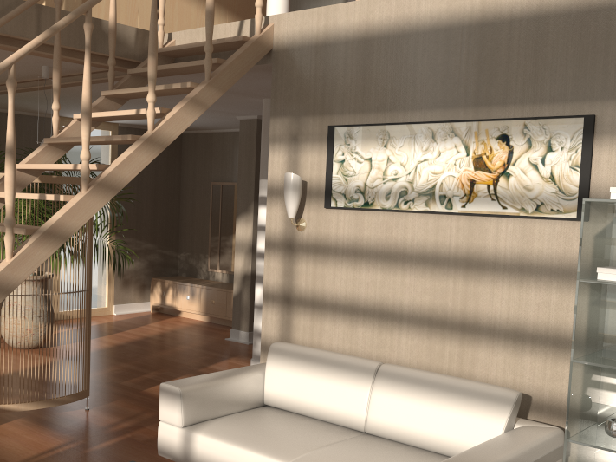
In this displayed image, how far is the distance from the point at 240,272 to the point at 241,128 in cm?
153

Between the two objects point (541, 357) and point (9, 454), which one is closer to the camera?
point (541, 357)

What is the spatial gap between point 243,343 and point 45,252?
459cm

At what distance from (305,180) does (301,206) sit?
0.16m

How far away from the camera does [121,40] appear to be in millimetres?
5272

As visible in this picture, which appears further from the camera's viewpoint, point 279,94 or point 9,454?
point 279,94

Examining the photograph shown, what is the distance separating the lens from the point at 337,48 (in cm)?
458

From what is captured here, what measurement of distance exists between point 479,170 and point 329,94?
1087mm

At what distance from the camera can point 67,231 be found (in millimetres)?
3778

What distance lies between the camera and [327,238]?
463 centimetres

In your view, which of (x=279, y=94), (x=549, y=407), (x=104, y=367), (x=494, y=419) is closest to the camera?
(x=494, y=419)

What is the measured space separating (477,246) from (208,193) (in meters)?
6.41

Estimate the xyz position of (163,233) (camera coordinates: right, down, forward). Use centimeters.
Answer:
(-193, 3, 1017)

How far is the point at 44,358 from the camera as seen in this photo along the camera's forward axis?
22.6 feet

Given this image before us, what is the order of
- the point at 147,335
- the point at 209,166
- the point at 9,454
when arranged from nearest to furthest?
1. the point at 9,454
2. the point at 147,335
3. the point at 209,166

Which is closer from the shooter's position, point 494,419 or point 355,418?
point 494,419

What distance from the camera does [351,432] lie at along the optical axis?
12.6 ft

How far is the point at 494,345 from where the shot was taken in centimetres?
397

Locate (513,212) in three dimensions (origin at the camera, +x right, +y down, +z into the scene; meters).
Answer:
(1.01, -0.09, 3.89)

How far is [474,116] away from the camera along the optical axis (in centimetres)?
404

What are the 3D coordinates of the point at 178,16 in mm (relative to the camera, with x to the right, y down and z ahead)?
(-1178, -1934, 6974)

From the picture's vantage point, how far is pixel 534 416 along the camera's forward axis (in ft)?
12.6

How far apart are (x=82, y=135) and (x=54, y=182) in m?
1.21
